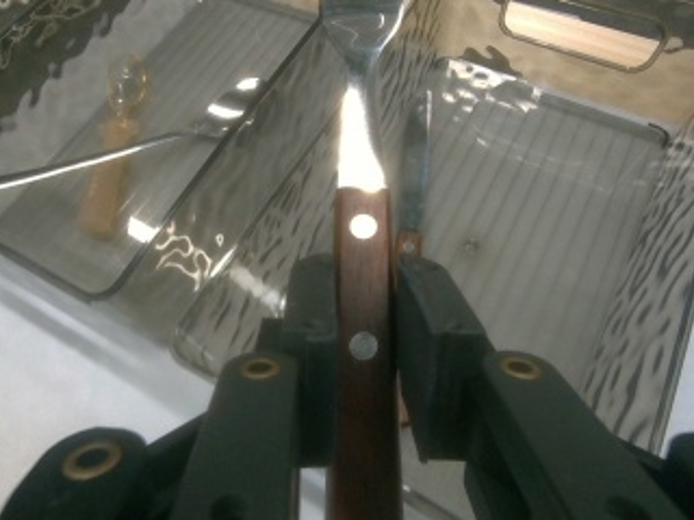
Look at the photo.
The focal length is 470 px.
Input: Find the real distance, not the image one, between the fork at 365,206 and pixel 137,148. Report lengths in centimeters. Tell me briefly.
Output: The estimated distance from pixel 137,148 to the fork at 365,206 is 24.7 cm.
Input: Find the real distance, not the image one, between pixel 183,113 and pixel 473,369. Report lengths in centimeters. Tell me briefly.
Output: The estimated distance from pixel 473,369 to pixel 183,113 is 29.2 cm.
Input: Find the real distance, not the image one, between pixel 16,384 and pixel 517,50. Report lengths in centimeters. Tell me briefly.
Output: The estimated distance from pixel 517,50 to pixel 16,384 is 34.3 cm.
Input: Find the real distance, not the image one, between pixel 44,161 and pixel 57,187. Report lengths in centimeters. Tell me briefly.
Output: The estimated distance from pixel 57,187 to pixel 44,161 is 2.2 cm.
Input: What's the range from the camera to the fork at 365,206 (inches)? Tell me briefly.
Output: Looking through the camera, the fork at 365,206 is about 3.5 in away.
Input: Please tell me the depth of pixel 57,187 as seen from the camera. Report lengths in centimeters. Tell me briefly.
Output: In camera coordinates, pixel 57,187 has a depth of 28.3 cm.
